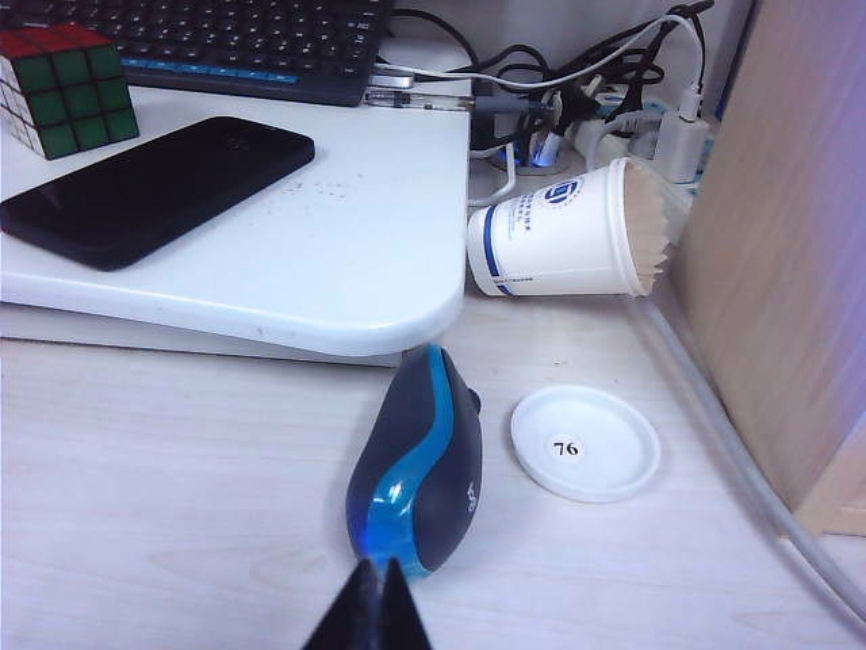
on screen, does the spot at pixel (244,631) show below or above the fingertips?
Below.
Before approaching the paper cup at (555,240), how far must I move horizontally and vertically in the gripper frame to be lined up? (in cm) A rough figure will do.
Right by 6cm; down by 5cm.
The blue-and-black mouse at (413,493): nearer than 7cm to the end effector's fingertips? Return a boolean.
False
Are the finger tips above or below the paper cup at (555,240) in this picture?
Below.
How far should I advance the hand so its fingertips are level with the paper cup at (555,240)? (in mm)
Roughly 239mm.
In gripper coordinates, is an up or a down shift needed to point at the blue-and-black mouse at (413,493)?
Down.
